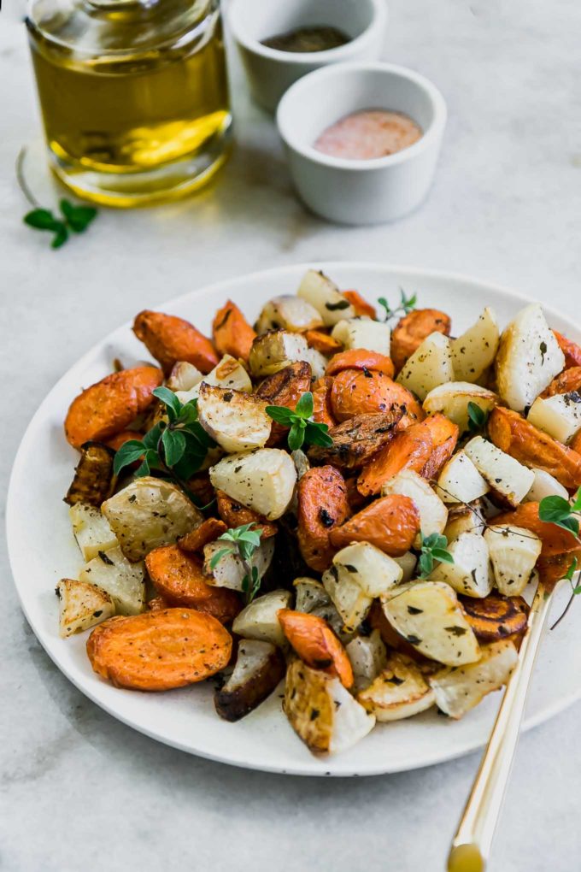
- how wide would u say the small ramekin near x=370, y=176 is
A) 12.5 cm
B) 6.5 cm
- B) 6.5 cm
- how wide would u say the fresh oregano sprig near x=169, y=443 is
- 3.1 cm.
- how wide would u say the roasted carrot near x=159, y=649 is
A) 5.1 cm
B) 3.4 cm
C) 2.3 cm
- C) 2.3 cm
- longest dimension the roasted carrot near x=159, y=649
A) 4.2 cm
B) 1.7 cm
C) 2.6 cm
- A) 4.2 cm
- Would you say the roasted carrot near x=159, y=649 or the small ramekin near x=370, y=176 is farther from the camera?
A) the roasted carrot
B) the small ramekin
- B) the small ramekin
